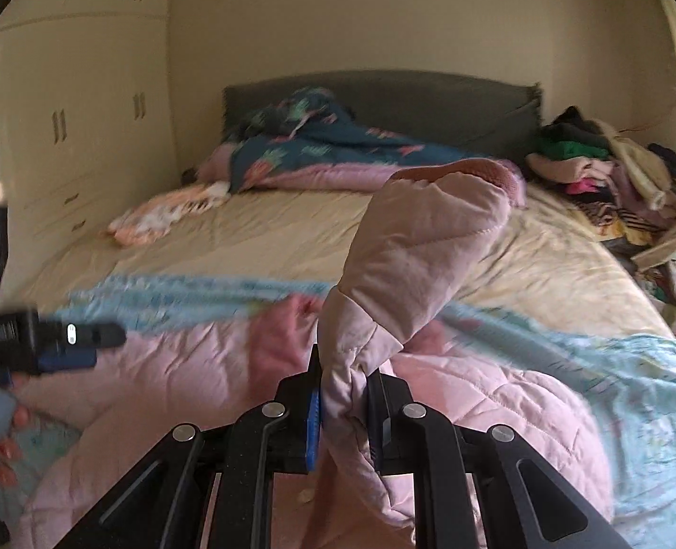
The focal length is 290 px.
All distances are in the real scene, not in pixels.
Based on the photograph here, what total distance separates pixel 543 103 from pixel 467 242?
85.89 inches

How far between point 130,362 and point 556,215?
1236 mm

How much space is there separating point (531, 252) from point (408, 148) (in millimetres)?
683

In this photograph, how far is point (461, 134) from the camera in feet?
4.793

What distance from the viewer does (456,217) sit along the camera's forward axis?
93mm

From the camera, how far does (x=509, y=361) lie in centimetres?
32.2

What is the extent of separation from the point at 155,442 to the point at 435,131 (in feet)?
5.912

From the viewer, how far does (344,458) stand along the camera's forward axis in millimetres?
91

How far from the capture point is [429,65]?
4.870ft

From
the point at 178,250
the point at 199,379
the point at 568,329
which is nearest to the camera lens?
the point at 199,379

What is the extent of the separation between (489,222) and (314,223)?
739 mm

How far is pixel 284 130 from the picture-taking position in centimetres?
121.3

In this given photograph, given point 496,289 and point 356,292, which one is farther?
point 496,289

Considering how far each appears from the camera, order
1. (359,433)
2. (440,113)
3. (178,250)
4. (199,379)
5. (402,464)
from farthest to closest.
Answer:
(440,113) > (178,250) > (199,379) > (359,433) > (402,464)

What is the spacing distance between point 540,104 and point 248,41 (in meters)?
2.115

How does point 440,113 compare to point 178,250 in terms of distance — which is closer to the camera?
point 178,250

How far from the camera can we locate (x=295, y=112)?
1.163m

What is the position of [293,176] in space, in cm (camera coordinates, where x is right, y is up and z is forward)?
(-17.1, 37.9, 107.2)

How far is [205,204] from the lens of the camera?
1.025 meters

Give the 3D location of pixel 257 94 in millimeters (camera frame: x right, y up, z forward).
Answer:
(-557, 1245, 1678)

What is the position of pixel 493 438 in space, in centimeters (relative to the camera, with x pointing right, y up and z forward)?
(3.9, -4.1, 5.7)

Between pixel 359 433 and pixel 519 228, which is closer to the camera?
pixel 359 433

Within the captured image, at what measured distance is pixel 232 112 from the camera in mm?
1750
